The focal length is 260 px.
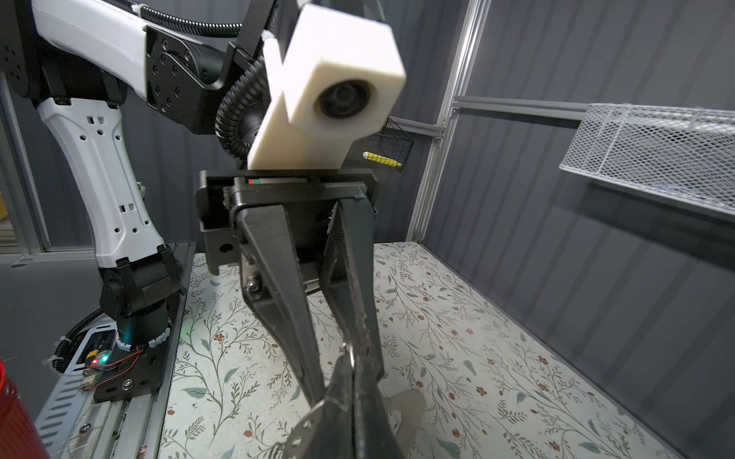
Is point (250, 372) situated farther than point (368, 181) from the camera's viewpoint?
Yes

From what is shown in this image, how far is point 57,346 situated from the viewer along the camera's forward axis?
1.243 feet

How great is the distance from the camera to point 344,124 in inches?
4.05

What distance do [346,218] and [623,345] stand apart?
66.4cm

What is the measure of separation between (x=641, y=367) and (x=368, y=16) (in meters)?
0.716

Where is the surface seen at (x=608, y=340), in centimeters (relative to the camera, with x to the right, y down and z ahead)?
(50.3, 21.6, 50.8)

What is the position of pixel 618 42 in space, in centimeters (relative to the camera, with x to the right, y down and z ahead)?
(50.3, -32.2, 48.9)

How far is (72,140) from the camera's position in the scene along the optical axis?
30.1cm

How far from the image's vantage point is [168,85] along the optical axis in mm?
204

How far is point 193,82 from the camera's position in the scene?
18.8 cm

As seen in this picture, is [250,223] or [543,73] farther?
[543,73]

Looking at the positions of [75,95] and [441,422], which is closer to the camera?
[75,95]

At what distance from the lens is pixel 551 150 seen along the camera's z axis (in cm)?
59.5

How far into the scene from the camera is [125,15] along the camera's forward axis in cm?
22.5

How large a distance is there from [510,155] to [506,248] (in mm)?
233

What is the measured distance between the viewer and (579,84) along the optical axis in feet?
1.782

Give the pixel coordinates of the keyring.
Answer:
(408, 404)

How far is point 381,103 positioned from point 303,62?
0.032m
